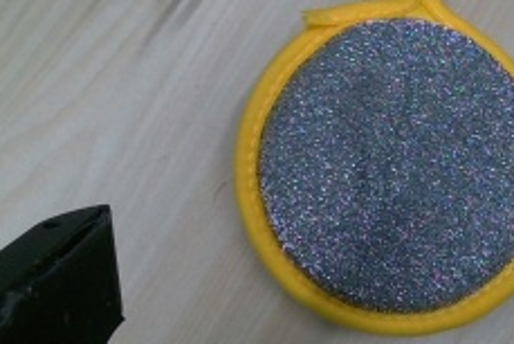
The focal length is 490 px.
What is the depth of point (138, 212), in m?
0.195
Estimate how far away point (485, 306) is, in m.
0.170
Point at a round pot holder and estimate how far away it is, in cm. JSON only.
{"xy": [402, 169], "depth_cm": 17.3}
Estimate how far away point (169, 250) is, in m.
0.193
